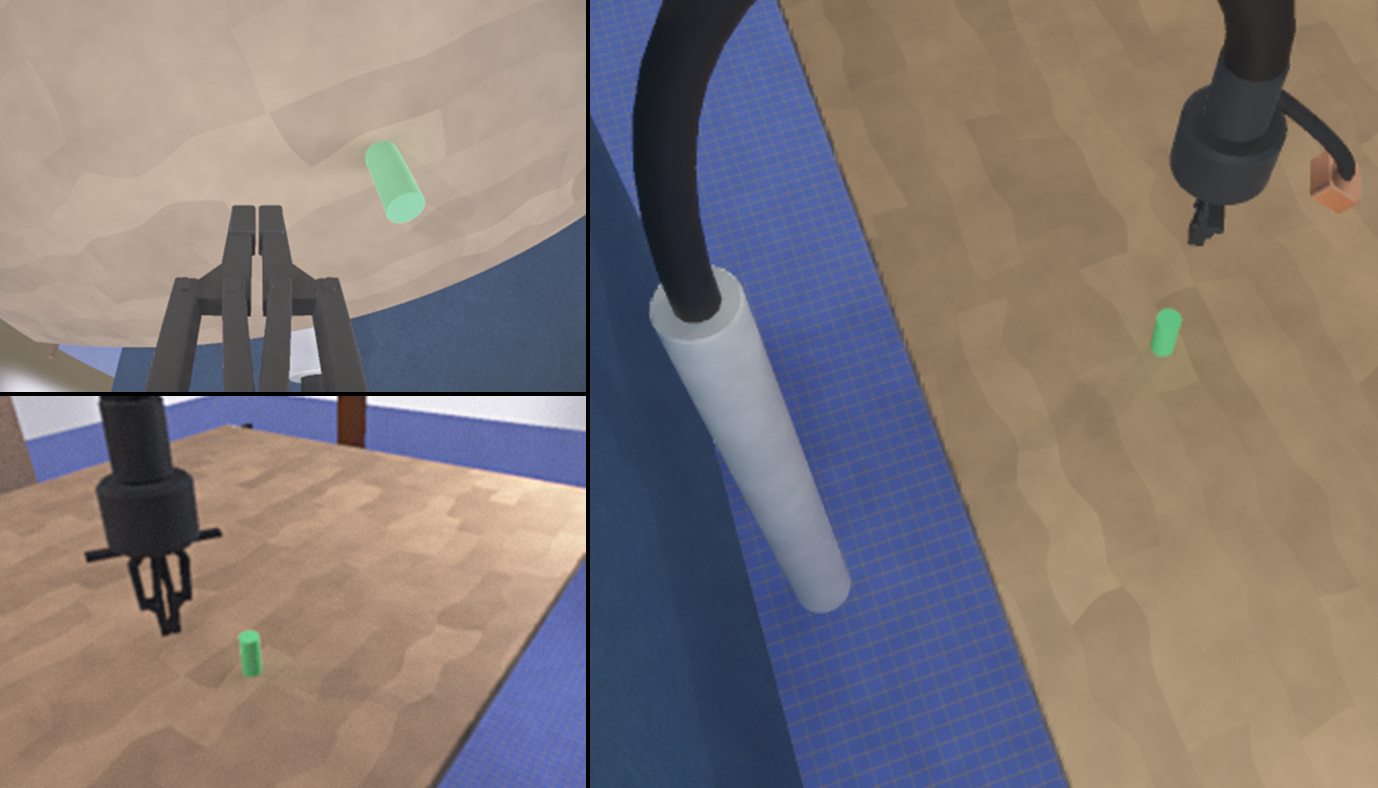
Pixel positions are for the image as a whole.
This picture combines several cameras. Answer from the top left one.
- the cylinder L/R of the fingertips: right
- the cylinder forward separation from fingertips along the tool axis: 31mm
